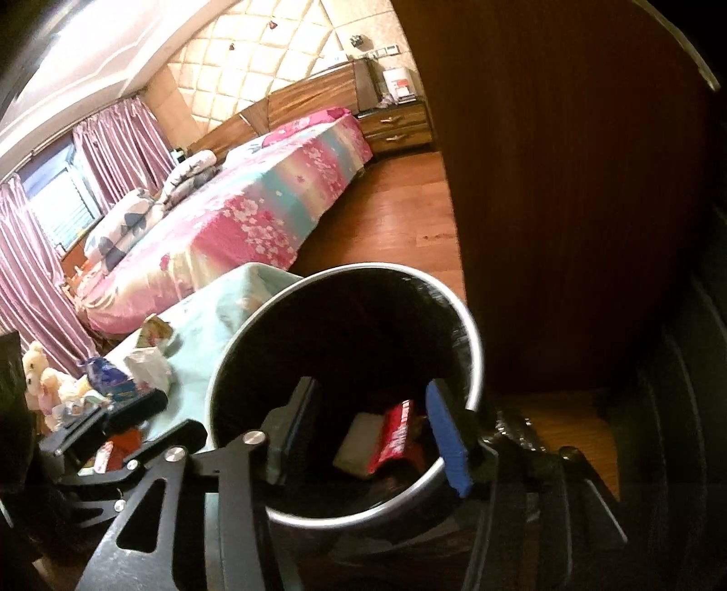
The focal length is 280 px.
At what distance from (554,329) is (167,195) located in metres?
2.349

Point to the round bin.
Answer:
[473,346]

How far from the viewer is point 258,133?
2.000m

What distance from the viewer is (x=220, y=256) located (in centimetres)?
72.7

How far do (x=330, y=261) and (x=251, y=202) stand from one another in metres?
0.448

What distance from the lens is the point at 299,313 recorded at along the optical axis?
9.35 inches

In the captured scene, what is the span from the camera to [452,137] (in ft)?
0.741

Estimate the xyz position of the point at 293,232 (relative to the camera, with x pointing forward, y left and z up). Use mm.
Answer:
(1013, 292, 312)

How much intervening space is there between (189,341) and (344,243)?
1.042 metres

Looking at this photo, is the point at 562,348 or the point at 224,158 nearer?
the point at 562,348

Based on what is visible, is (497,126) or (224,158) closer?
(497,126)

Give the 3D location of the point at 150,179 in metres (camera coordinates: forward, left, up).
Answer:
(2.065, 2.349, 1.447)

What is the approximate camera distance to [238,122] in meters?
1.946

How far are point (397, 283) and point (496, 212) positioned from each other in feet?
0.519

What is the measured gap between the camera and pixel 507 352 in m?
0.424

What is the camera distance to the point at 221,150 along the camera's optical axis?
2149mm

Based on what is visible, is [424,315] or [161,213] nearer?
[424,315]

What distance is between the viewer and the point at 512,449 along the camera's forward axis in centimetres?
6.9
